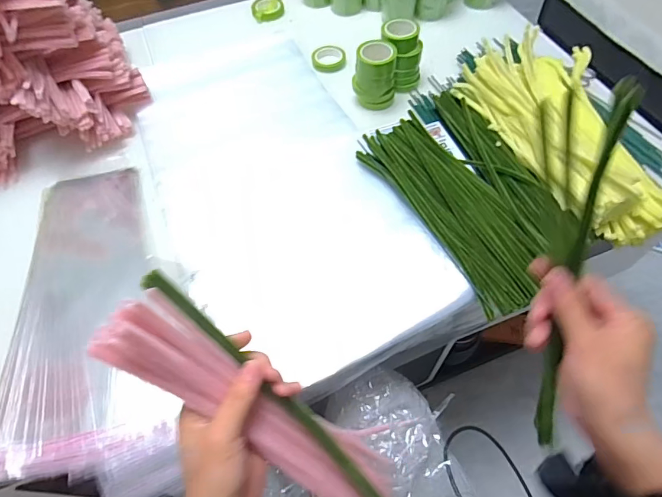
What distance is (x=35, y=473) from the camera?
0.42m

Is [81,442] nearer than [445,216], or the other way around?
[81,442]

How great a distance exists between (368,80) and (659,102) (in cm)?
100.8

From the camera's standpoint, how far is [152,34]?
888mm

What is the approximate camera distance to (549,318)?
313mm

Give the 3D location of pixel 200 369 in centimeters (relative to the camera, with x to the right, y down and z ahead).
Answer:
(-8.6, 8.0, 28.0)

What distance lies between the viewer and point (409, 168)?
23.29 inches

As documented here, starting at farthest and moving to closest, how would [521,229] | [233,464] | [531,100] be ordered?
[531,100] > [521,229] > [233,464]

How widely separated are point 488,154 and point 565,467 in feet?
1.36

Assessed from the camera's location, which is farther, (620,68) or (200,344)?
(620,68)

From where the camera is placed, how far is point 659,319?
1073mm

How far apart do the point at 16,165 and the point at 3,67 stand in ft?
0.53

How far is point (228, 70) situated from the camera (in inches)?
31.67

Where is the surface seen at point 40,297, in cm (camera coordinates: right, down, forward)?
(-35.5, 6.0, 52.3)

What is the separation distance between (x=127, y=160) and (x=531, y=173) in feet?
1.96

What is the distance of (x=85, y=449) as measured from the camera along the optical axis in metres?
0.43

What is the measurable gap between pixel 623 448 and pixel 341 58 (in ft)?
2.34

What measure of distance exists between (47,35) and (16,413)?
1.629ft

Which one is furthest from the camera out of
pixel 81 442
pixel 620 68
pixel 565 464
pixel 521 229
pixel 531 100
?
pixel 620 68

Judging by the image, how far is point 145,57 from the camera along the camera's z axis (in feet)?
2.73

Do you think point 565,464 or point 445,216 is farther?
point 445,216

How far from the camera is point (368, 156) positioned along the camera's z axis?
0.63m

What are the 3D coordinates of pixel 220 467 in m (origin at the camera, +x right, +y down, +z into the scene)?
(-0.070, 0.139, 0.268)
